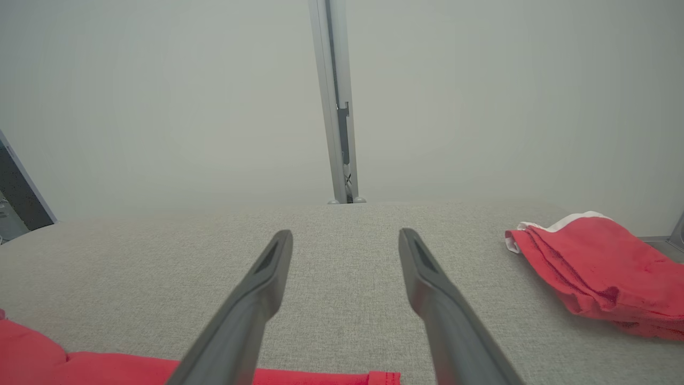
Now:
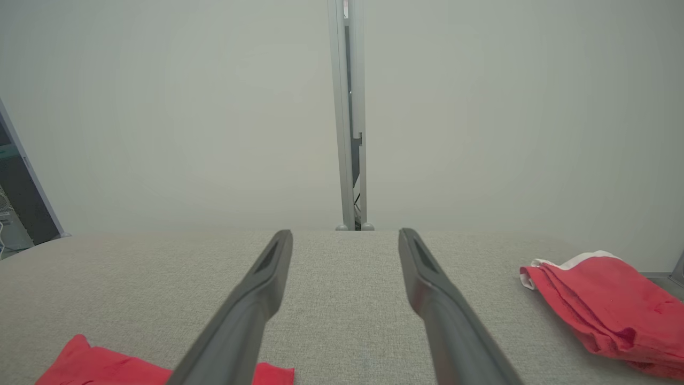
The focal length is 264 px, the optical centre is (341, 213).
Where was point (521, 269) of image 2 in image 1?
[506, 233]
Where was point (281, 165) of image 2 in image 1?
[268, 140]
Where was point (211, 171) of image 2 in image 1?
[197, 150]
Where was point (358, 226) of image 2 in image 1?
[350, 200]
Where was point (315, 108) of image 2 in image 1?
[298, 77]
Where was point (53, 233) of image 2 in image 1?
[46, 222]
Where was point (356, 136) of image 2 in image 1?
[342, 106]
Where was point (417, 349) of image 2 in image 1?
[394, 315]
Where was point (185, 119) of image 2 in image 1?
[164, 96]
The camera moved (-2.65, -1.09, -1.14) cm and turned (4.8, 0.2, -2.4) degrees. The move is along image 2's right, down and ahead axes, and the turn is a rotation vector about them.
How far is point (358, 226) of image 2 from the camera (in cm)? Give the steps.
Same point in image 1: (350, 200)
Lens distortion: small
Without the rotation = (350, 200) rotated by (-4.8, -0.2, 2.4) degrees = (349, 222)
Parallax in x = 349 − 358 = -9 px, too small to triangulate
Depth ≈ 80.7 cm
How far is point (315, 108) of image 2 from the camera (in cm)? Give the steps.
Same point in image 1: (298, 77)
Lens distortion: small
Without the rotation = (298, 77) rotated by (-4.8, -0.2, 2.4) degrees = (304, 102)
Parallax in x = 304 − 315 = -11 px
Pixels from centre = 304 − 341 = -37 px
Depth = (focal length × move right − pixels from centre × move ahead) / parallax = (264 × (-2.65) − (-37) × (-1.14)) / (-11) = (-699.6 − 42.18) / (-11) = -741.78 / (-11) = 67.4 cm
